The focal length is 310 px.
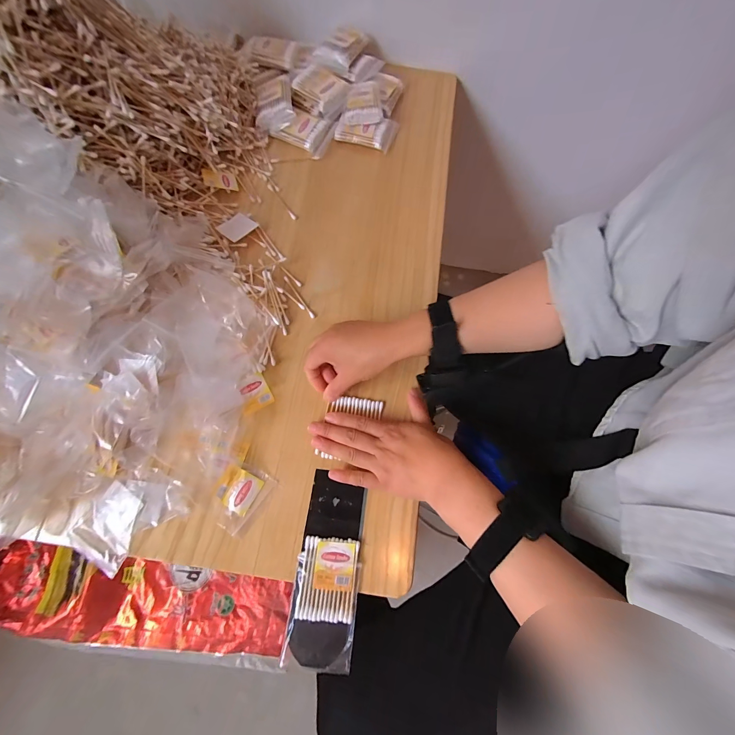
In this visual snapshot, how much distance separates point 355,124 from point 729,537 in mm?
588

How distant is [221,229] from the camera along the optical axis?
0.418 m

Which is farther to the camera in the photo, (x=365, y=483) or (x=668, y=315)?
(x=365, y=483)

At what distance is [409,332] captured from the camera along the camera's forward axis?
290 mm

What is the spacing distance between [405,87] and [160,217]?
1.457 feet

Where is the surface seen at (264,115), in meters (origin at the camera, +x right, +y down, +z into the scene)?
(-0.154, -0.376, 0.464)

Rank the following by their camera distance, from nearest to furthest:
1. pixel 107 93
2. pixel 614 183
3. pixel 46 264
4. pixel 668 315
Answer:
pixel 668 315, pixel 46 264, pixel 107 93, pixel 614 183

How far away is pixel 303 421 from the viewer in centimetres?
36.0

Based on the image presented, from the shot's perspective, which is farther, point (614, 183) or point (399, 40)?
point (614, 183)

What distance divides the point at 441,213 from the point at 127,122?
0.405 metres

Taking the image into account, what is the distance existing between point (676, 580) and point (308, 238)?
46.7cm

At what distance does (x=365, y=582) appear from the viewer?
0.318m

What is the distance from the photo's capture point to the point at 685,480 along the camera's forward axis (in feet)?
0.583

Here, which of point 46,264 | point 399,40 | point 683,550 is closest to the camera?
point 683,550

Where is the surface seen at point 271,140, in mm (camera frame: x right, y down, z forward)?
(-147, -350, 479)

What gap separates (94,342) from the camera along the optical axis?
32.8 cm

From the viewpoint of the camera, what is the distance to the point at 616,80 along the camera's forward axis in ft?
1.499

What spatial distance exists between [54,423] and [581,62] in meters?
0.806

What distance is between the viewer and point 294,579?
0.315 m

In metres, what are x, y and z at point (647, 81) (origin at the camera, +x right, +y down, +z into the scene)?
(0.406, -0.414, 0.450)

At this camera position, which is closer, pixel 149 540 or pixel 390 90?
pixel 149 540

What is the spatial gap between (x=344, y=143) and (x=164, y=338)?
391mm

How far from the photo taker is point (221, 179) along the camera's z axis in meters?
0.439
